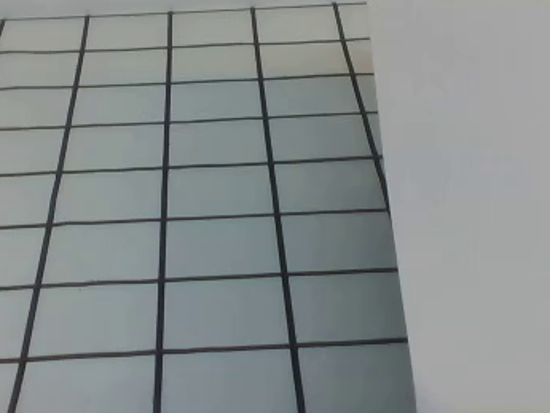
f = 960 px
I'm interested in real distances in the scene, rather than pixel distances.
dist the point at (208, 66) to the point at (219, 378)? Answer: 22.6 centimeters
Tell me the distance from the camera to the point at (289, 34). Answer: 54.7 centimeters
What's the camera depth reading for the point at (147, 0)? Answer: 56.8 centimeters
Can you tell how far the point at (219, 378) is from the camera? Answer: 34.2 centimeters
Is it the point at (252, 397) or the point at (385, 243) that's farther from the camera? Answer: The point at (385, 243)
